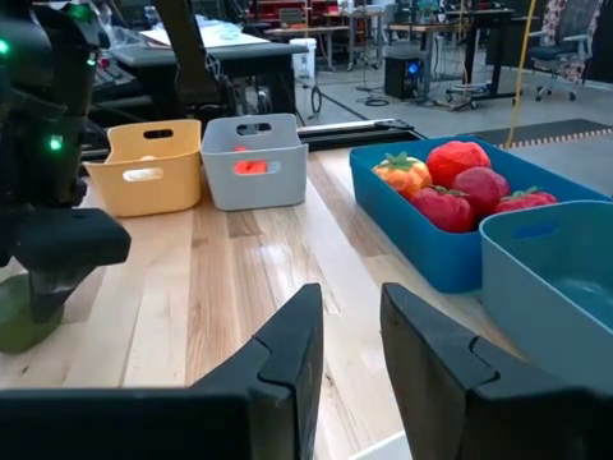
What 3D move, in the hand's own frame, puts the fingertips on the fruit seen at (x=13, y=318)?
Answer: Left by 9.5 inches, down by 4.5 inches, forward by 6.9 inches.
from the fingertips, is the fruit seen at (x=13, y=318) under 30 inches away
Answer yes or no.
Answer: Yes.
